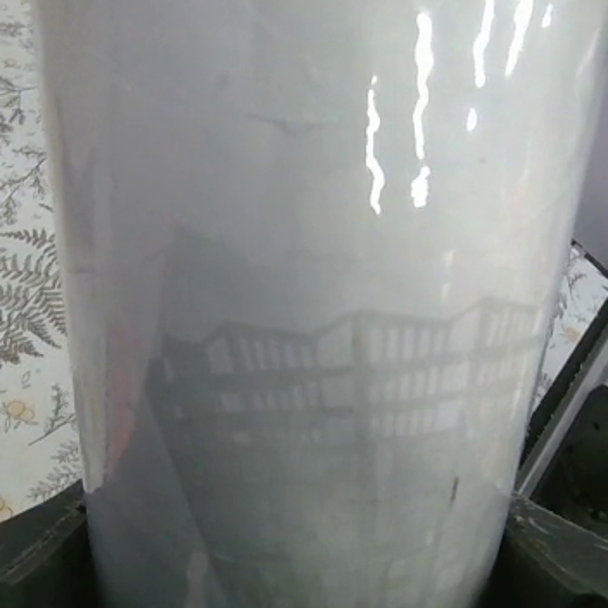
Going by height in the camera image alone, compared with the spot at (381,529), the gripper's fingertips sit higher.
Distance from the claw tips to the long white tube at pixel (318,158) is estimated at 0.100 m.
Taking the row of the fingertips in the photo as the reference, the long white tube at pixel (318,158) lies above it.
